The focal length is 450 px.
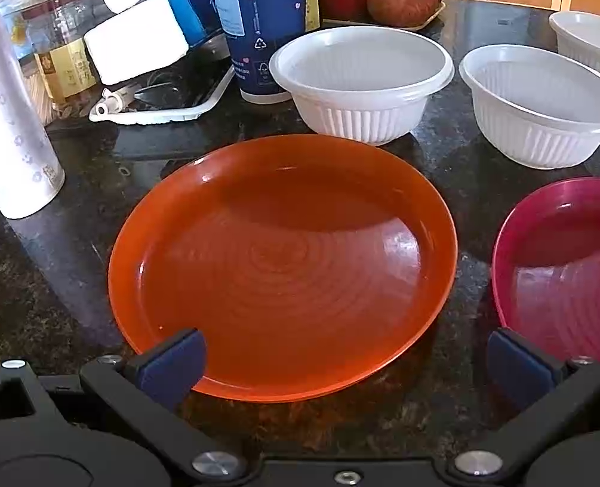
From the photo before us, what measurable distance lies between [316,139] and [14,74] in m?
0.231

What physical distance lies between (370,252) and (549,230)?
0.365 feet

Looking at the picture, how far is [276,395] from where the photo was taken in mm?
179

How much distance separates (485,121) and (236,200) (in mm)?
174

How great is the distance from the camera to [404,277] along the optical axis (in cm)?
22.9

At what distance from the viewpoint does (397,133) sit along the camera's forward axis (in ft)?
0.972

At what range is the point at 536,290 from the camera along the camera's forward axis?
8.33 inches

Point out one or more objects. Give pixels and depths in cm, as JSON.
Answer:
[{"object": "blue paper cup", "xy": [262, 13], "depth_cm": 31.4}, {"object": "orange plate", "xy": [286, 264], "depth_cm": 24.6}, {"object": "dark stone counter", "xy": [465, 413], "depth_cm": 17.7}]

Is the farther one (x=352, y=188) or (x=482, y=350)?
(x=352, y=188)

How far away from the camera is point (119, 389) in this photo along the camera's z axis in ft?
0.274

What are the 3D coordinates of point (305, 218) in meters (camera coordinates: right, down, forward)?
(0.004, -0.015, 0.269)

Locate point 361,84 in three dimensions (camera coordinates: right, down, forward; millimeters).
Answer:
(49, -132, 351)

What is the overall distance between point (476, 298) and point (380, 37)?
0.755 ft

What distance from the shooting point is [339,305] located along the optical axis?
223mm

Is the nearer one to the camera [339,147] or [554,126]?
[554,126]

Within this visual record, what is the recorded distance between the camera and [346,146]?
0.288 metres

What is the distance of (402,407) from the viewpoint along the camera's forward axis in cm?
18.4
